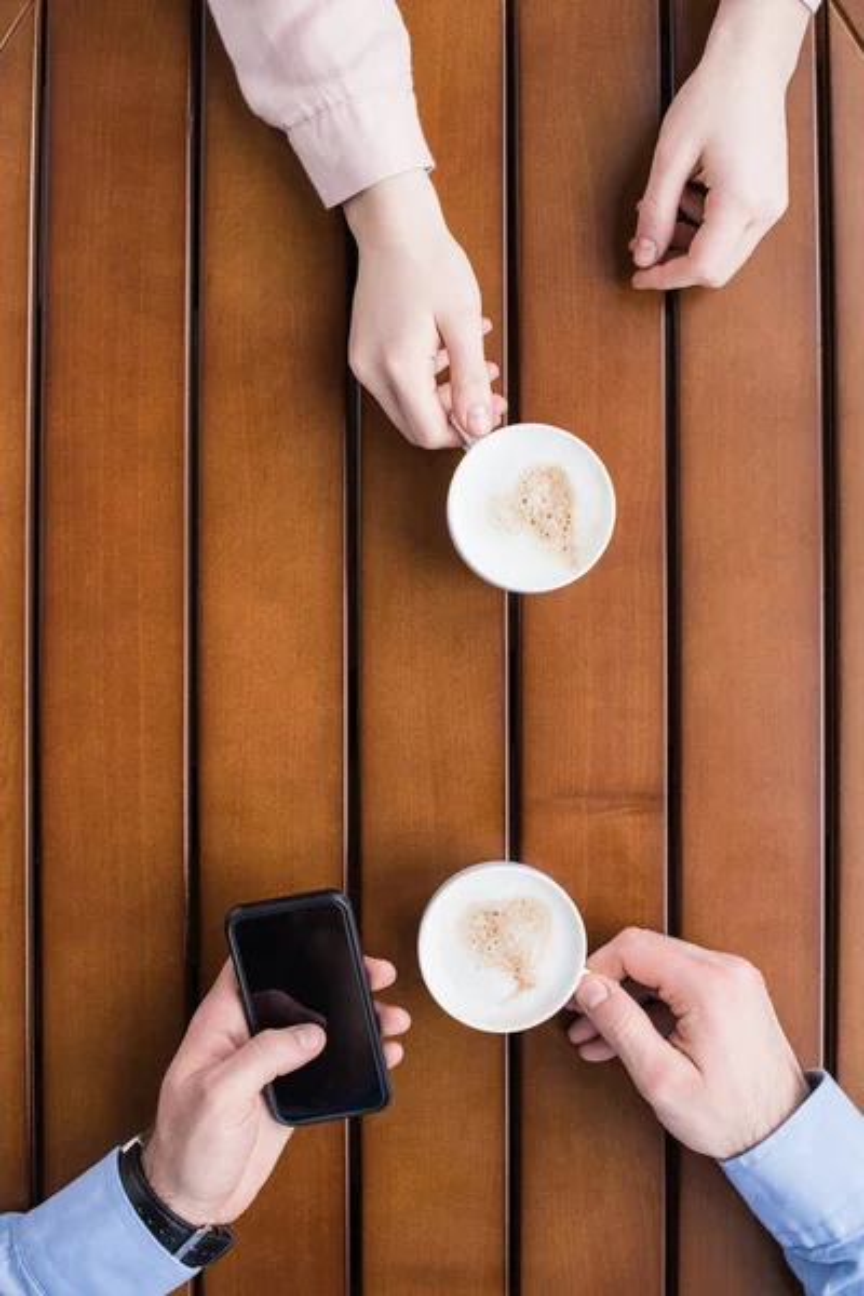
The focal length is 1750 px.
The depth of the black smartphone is 1066 mm.
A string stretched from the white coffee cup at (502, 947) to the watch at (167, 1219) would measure 262 mm.
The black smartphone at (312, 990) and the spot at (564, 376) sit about 412 mm from each other.
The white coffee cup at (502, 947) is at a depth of 1052 mm.
